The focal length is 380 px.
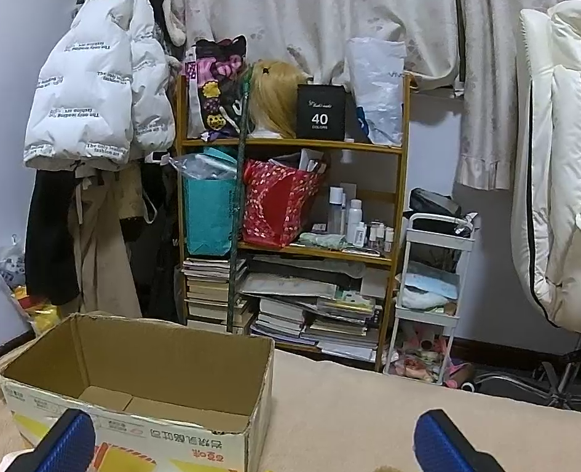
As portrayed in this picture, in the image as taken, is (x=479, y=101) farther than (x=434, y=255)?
No

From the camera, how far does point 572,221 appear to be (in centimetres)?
58.4

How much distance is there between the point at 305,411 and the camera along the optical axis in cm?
42.8

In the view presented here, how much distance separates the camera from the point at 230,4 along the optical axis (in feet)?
3.926

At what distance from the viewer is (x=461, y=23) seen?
103.7cm

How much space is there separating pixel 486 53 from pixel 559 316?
833 mm

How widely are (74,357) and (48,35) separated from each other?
1.404 meters

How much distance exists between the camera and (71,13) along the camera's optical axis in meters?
1.215

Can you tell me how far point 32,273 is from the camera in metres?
1.012

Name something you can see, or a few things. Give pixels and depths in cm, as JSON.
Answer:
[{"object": "cluttered shelf", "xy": [292, 226], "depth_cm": 115.6}, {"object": "open empty cardboard box", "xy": [145, 404], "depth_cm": 39.5}]

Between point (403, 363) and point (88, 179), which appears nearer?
point (88, 179)

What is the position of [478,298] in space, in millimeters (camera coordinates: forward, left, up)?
(1294, -709, -206)

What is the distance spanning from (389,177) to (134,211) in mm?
871

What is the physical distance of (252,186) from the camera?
1.125 m

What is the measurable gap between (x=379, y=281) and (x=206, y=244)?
21.71 inches

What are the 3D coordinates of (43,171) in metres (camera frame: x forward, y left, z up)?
(0.996, 0.753, 0.233)

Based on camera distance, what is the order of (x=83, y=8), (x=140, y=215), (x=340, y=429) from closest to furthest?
(x=340, y=429) < (x=83, y=8) < (x=140, y=215)

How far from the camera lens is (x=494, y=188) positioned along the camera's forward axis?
104.4 cm
